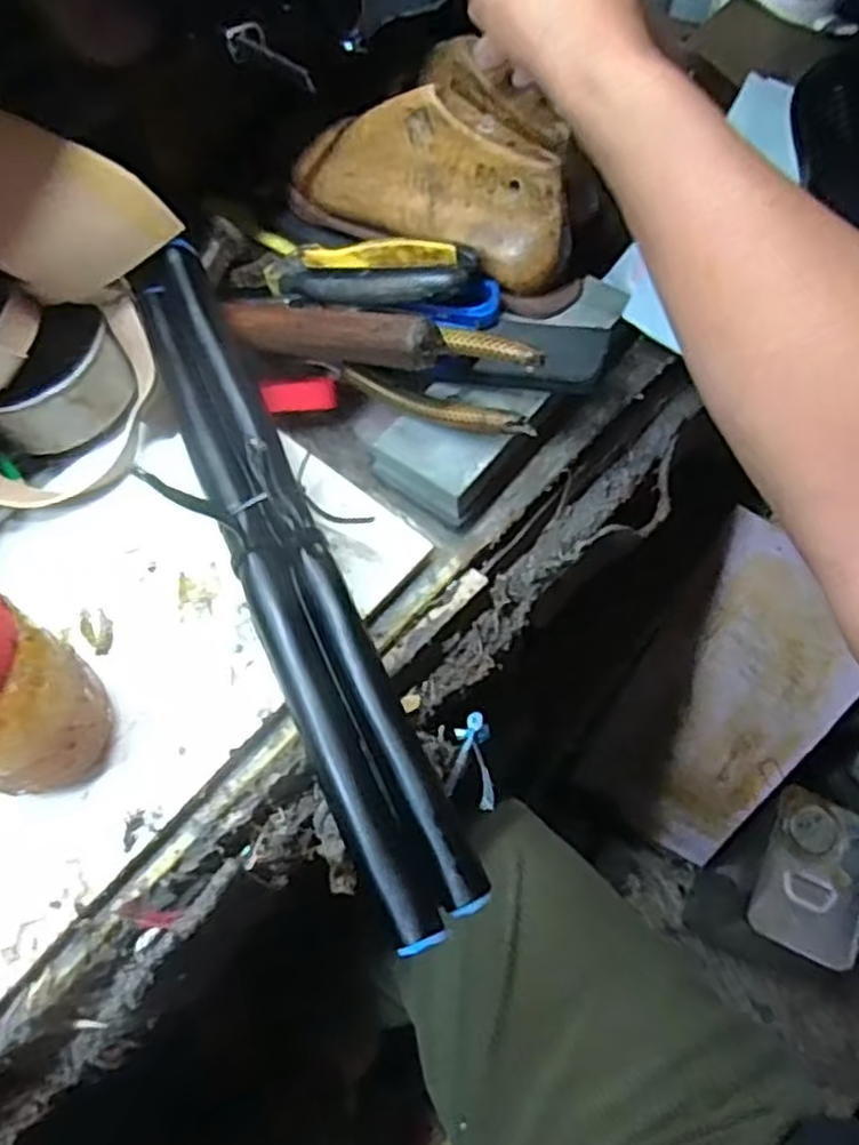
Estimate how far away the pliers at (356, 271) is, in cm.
48.1
